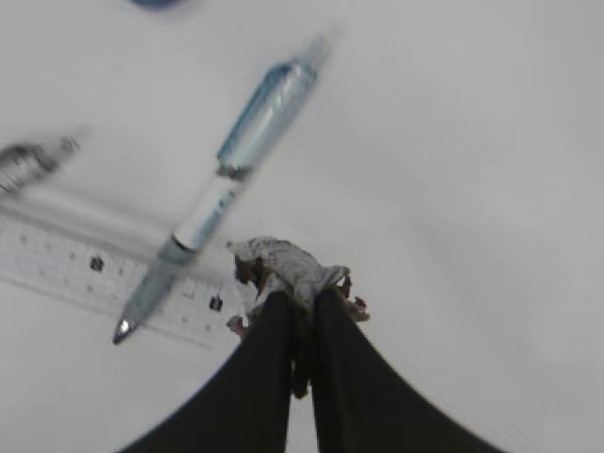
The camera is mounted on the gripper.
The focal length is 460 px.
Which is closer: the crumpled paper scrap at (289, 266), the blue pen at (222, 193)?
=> crumpled paper scrap
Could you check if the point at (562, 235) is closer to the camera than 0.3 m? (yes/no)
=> Yes.
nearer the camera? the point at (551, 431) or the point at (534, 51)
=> point at (534, 51)
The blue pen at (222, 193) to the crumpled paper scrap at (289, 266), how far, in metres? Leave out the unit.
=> 0.066
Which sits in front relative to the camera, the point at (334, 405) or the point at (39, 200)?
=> point at (334, 405)
